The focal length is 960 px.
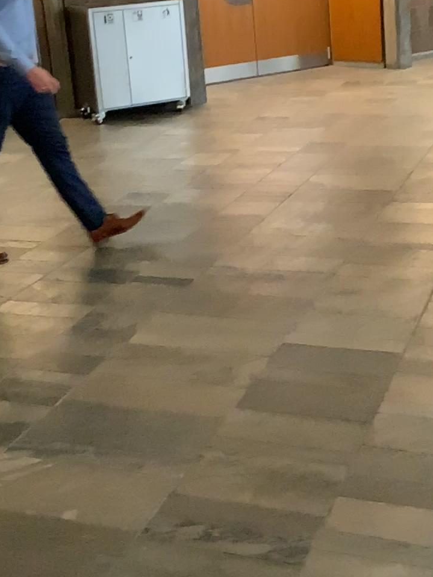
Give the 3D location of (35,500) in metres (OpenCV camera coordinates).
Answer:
(-0.51, 0.59, 2.79)

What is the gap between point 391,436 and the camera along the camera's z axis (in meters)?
2.94

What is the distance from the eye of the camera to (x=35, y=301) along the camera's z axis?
4.26 metres

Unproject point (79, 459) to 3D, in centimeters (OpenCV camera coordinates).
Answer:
(-41, 51, 297)

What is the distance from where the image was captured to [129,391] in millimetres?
3371

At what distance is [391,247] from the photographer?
4.48m

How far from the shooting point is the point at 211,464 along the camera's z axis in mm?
2892

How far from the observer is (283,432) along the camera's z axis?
3024mm

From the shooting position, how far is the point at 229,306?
4.01 m

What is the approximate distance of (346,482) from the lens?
274cm

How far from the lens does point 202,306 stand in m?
4.03
